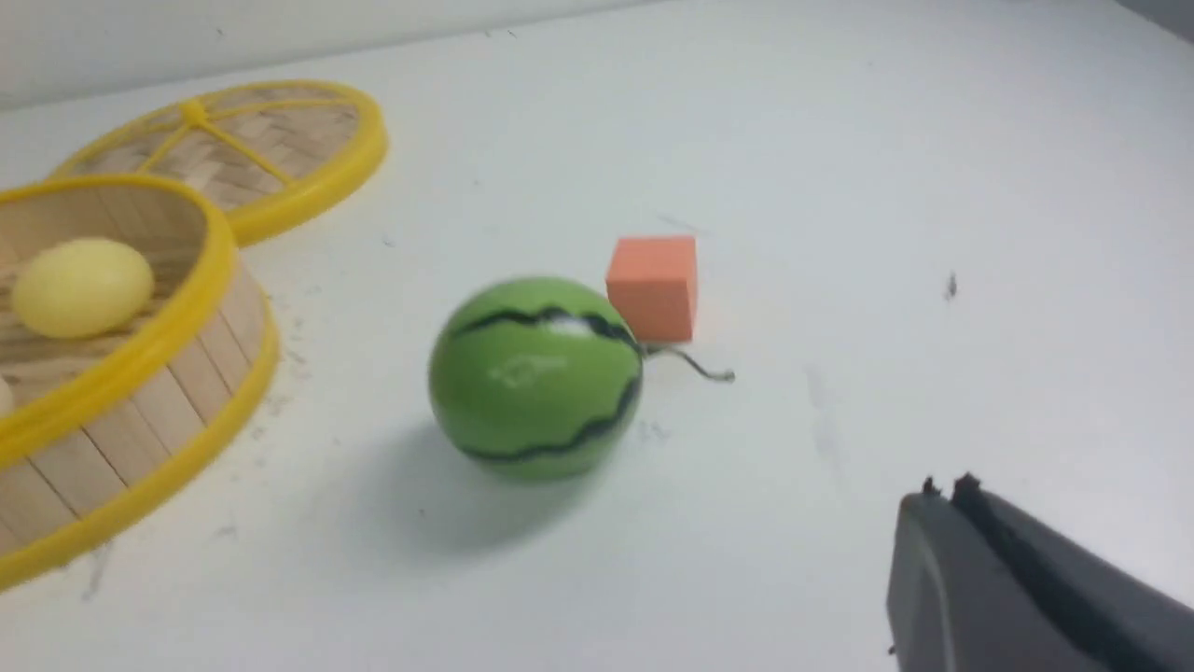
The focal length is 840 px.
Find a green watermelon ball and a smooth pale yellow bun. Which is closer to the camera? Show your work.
Green watermelon ball: pixel (536, 357), depth: about 27.0 cm
Smooth pale yellow bun: pixel (85, 283), depth: about 36.7 cm
Depths: 27.0 < 36.7
Closer to the camera: green watermelon ball
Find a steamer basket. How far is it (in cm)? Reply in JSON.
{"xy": [138, 398], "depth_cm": 30.9}
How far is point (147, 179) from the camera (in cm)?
41.2
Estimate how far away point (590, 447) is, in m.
0.29
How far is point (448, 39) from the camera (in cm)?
70.4
